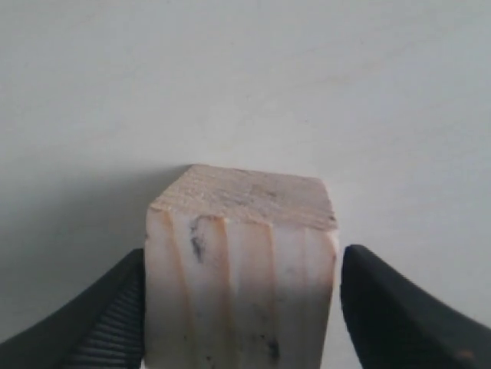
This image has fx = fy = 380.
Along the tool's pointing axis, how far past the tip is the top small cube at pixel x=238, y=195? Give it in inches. about 0.2 inches
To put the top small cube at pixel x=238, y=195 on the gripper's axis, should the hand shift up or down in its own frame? up
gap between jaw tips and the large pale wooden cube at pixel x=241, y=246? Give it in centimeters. about 2.9 centimeters
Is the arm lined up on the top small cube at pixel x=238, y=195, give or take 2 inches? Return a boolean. true
